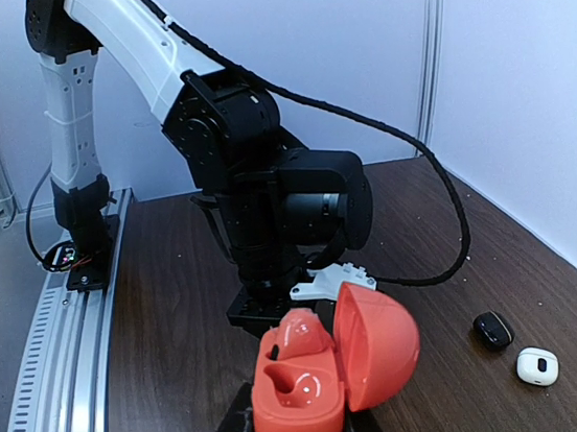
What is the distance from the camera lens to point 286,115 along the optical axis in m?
0.735

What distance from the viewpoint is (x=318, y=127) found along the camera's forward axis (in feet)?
2.533

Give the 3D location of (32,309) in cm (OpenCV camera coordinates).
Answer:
(-37.8, 14.0, 41.8)

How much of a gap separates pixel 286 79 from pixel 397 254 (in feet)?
1.390

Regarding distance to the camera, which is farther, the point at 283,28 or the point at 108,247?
the point at 283,28

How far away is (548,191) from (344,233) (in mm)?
523

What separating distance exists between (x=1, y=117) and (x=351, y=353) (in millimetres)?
798

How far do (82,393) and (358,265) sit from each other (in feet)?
1.322

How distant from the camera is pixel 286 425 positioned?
0.206 ft

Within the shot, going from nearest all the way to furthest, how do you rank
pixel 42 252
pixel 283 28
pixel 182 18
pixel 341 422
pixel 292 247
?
pixel 341 422
pixel 292 247
pixel 42 252
pixel 182 18
pixel 283 28

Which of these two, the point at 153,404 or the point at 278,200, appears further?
the point at 153,404

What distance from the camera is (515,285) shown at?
17.51 inches

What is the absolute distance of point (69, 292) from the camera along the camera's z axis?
451mm

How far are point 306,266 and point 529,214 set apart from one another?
520 mm

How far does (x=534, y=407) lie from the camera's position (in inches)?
11.14

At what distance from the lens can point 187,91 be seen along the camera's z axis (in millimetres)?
236

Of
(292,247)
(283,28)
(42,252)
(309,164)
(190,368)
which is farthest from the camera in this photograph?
(283,28)

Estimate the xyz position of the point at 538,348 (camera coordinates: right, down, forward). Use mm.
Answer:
(314, 168, 348)

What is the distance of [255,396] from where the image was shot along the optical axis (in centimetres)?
7.3

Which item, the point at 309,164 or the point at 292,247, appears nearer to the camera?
the point at 309,164

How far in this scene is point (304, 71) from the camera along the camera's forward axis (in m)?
0.705

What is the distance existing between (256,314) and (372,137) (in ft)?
2.089

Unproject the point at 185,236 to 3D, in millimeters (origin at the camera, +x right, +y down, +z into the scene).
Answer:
(-172, 34, 576)
